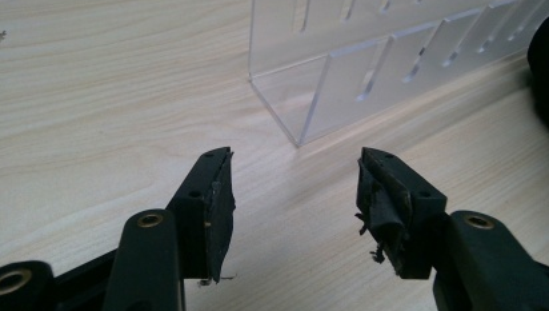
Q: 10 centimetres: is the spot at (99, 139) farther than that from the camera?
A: yes
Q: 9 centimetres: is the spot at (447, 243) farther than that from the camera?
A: no
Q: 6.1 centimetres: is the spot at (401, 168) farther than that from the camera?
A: yes
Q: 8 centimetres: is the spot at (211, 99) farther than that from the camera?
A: yes
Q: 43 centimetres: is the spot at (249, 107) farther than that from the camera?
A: no
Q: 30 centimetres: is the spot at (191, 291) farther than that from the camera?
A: no
